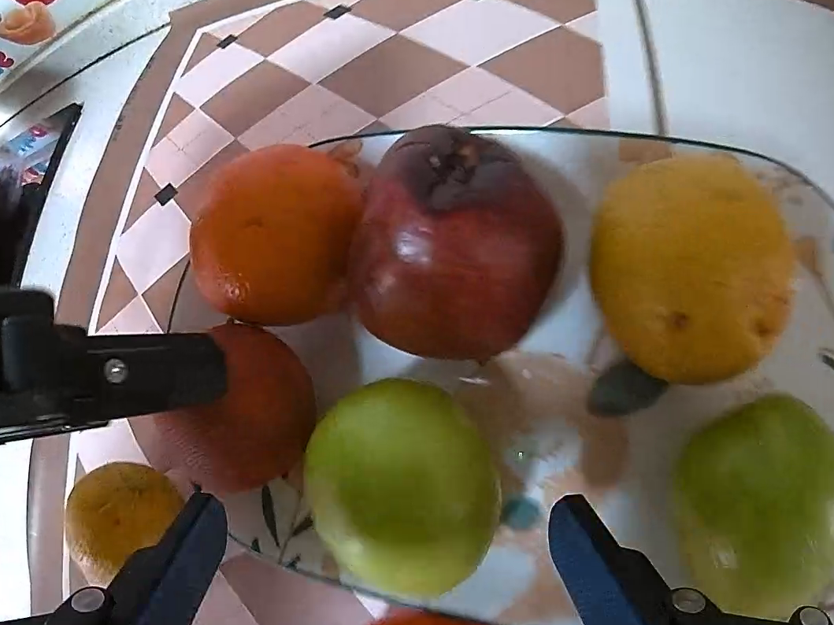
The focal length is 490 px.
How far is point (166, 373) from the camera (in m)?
0.107
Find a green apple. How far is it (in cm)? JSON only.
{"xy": [399, 469], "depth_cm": 11.2}
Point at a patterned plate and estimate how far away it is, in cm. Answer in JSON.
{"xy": [527, 394], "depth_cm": 15.4}
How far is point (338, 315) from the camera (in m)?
0.182
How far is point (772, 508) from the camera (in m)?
0.081
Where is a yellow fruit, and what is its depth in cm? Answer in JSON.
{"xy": [693, 260], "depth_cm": 8.9}
